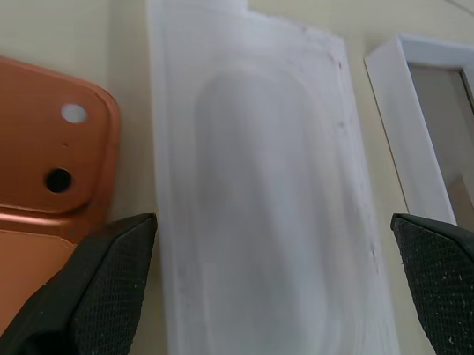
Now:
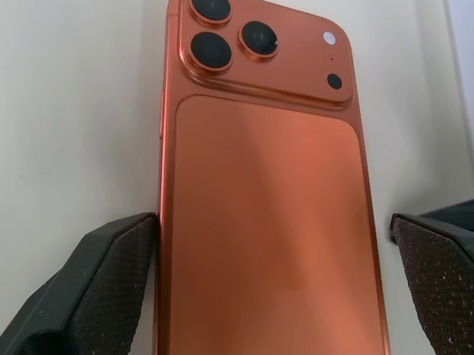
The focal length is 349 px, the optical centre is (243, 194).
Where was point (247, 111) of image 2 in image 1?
out of view
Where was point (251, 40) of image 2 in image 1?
out of view
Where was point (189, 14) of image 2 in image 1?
out of view
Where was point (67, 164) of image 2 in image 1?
out of view
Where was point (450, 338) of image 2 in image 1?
on the gripper
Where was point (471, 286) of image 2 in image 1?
on the gripper
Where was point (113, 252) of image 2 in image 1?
on the gripper
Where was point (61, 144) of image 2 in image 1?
out of view
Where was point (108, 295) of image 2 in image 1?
on the gripper
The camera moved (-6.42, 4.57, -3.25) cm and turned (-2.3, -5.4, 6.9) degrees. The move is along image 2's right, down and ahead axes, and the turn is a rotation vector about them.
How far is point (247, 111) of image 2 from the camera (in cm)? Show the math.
In image 1: out of view, so can't triangulate
Depth by eye: about 10.6 cm
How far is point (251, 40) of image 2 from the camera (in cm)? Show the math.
In image 1: out of view, so can't triangulate
Depth by eye: about 11.0 cm
